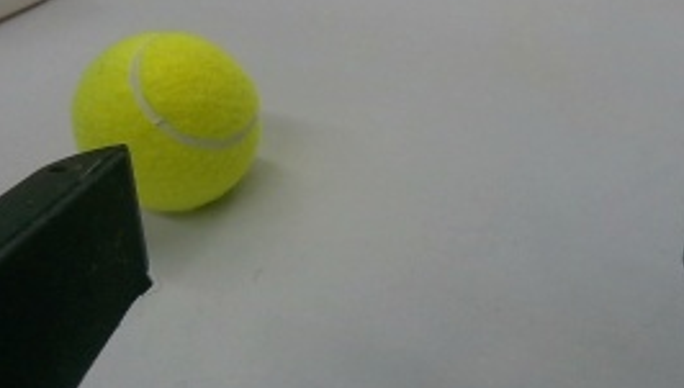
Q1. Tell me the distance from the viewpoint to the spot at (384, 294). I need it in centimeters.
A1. Close to 17.3 cm.

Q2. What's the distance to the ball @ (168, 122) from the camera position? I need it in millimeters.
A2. It's roughly 183 mm from the lens.

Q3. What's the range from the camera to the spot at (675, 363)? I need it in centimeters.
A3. I'd say 13.8 cm.

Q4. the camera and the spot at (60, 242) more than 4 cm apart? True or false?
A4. true

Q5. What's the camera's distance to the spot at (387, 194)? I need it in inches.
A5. Around 8.3 in.

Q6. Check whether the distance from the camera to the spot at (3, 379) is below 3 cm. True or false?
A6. false

